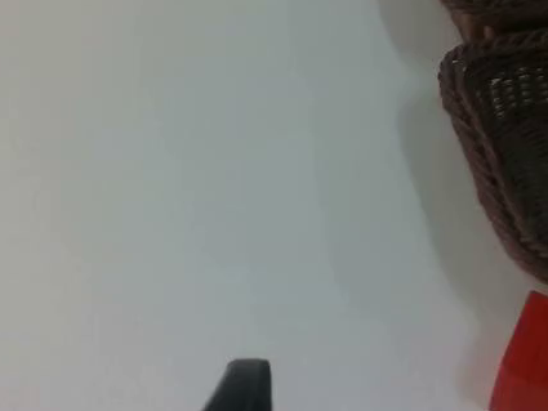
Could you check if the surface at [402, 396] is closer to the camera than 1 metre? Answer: yes
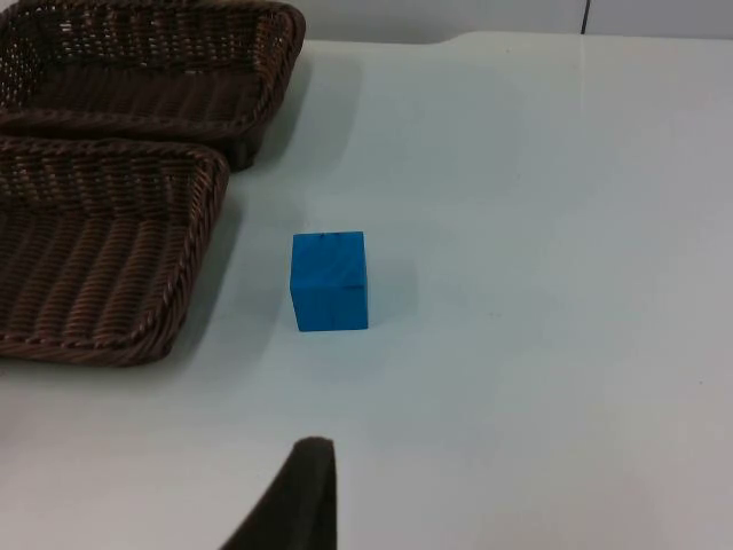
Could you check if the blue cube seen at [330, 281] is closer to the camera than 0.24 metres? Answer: no
